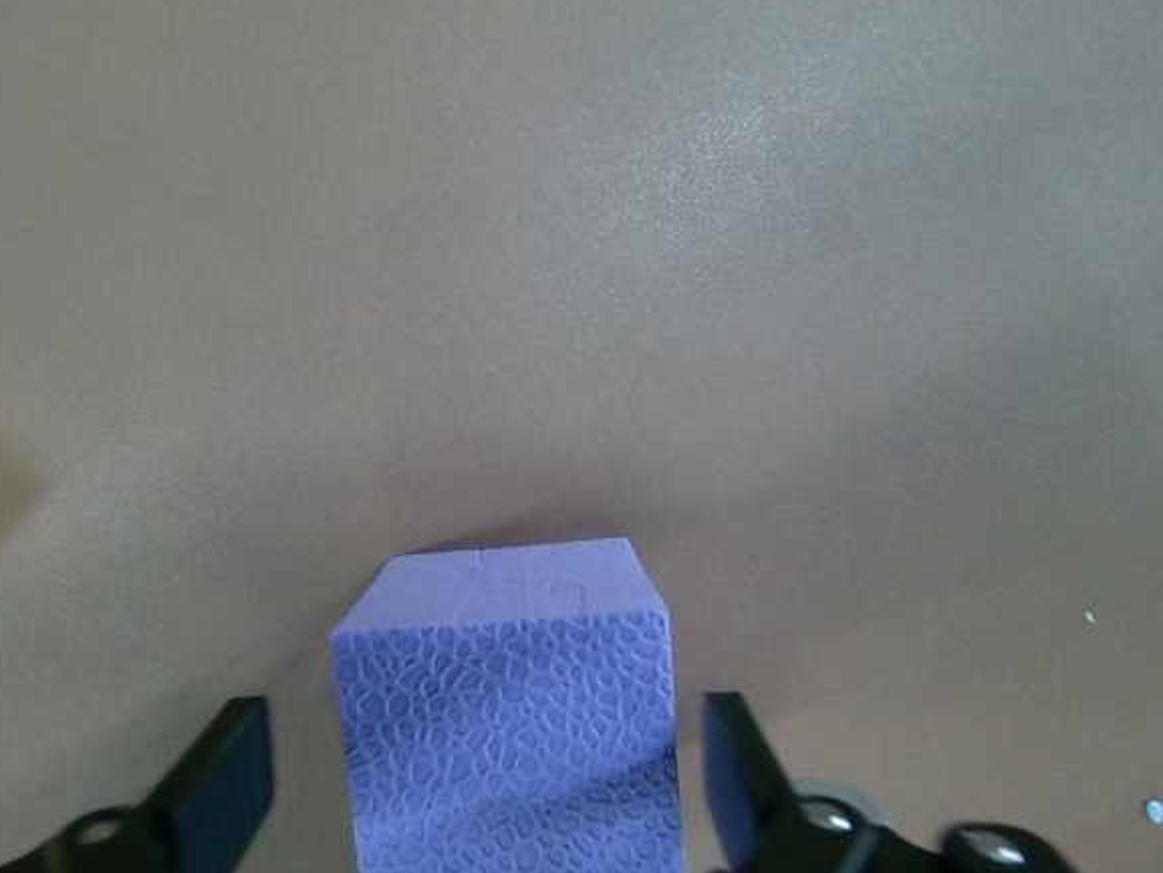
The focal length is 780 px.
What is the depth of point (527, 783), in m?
0.136
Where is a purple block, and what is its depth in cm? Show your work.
Pixel: (504, 676)
Endpoints: (345, 743), (673, 721)
Span in the image = √((673 - 345)² + (743 - 721)²) = 329 px
Actual span ≈ 5.7 cm
Distance from the camera = focal length · actual span / span in the image = 780 · 5.7 / 329 = 13.5 cm
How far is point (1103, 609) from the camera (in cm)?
19.8
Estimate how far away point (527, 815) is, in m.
0.136
